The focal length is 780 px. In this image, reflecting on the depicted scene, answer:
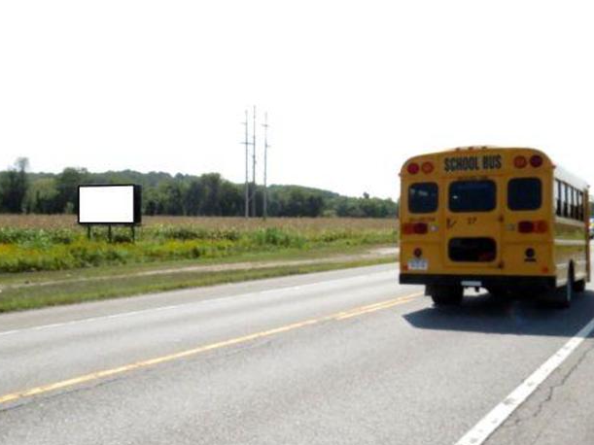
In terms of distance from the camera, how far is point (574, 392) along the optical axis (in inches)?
295

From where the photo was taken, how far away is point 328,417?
6365 mm

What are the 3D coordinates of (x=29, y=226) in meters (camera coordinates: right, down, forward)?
(-14.18, 0.23, 41.46)

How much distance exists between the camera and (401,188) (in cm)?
1483

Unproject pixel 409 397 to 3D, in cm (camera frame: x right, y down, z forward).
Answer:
(103, 160, 710)

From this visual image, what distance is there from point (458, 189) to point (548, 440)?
8.83m

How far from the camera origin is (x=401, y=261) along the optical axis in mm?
14706

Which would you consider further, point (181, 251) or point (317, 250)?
point (317, 250)

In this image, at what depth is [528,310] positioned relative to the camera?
14.6 m

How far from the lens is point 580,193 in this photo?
17442mm

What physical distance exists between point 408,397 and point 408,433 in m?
1.23

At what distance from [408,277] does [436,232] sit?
38.7 inches

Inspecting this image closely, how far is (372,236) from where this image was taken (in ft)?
195

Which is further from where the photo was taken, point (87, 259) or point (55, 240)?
point (55, 240)

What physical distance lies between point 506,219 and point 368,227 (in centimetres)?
5539

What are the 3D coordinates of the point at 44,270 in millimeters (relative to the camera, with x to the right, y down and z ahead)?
(-9509, 1811, 29406)

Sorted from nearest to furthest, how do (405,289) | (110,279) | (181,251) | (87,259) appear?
1. (405,289)
2. (110,279)
3. (87,259)
4. (181,251)

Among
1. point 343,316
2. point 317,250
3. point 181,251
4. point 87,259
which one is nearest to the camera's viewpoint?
point 343,316

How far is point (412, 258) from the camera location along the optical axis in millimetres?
14573

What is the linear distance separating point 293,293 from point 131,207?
2421 cm

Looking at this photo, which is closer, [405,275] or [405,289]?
[405,275]

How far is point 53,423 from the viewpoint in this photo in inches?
242

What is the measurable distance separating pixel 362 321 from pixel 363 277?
446 inches
